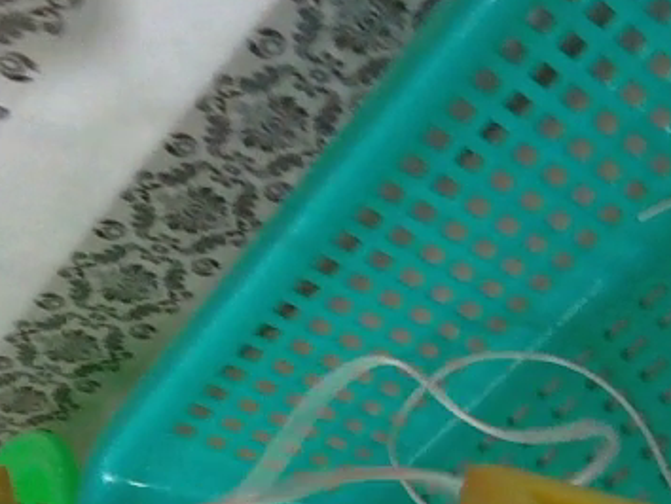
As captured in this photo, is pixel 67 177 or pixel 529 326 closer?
pixel 529 326

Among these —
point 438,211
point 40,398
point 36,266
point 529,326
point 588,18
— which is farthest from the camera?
point 40,398

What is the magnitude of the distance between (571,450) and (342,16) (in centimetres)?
17.5

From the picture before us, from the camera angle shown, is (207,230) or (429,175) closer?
(429,175)

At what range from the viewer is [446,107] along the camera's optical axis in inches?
8.27

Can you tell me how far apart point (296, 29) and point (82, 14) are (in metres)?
0.08

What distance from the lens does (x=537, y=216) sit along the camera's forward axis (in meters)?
0.24

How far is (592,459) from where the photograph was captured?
0.812 feet

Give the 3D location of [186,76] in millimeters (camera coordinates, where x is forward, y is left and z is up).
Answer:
(290, 59, 70)

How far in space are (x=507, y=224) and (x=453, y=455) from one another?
9.4 centimetres

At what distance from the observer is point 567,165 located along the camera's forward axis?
9.29 inches

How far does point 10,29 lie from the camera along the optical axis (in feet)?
0.83

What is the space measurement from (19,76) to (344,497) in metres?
0.21

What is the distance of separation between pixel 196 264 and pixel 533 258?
181mm

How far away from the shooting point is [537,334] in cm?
26.9

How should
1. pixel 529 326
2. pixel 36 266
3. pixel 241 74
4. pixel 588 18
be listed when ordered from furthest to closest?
1. pixel 36 266
2. pixel 241 74
3. pixel 529 326
4. pixel 588 18

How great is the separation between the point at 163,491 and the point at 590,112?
0.19 meters

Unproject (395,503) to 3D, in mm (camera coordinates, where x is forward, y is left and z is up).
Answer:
(294, -22, -96)

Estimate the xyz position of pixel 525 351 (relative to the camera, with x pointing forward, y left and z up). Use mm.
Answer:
(273, -65, -34)

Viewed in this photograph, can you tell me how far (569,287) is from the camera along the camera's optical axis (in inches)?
10.26

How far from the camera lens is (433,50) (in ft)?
0.67

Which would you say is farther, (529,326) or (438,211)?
(529,326)

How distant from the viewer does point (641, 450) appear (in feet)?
0.79
